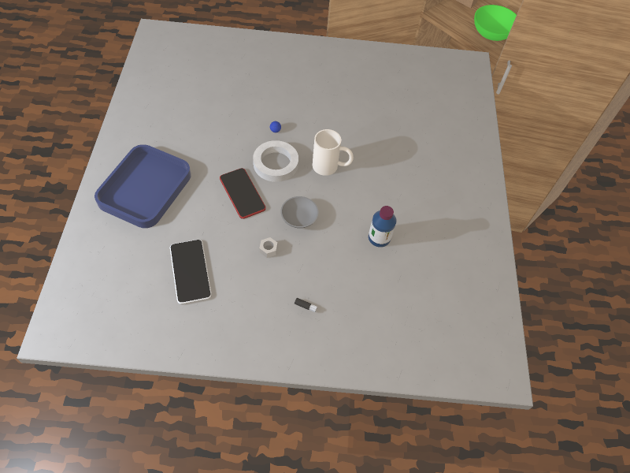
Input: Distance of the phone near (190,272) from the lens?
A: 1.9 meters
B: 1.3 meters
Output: B
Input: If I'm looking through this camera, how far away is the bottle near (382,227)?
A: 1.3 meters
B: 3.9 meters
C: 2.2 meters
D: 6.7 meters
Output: A
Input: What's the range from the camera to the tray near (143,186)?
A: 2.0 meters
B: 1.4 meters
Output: B
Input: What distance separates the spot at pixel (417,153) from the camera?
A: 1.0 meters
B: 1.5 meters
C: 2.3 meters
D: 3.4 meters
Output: B
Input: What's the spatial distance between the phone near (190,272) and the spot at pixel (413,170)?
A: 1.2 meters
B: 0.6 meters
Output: B
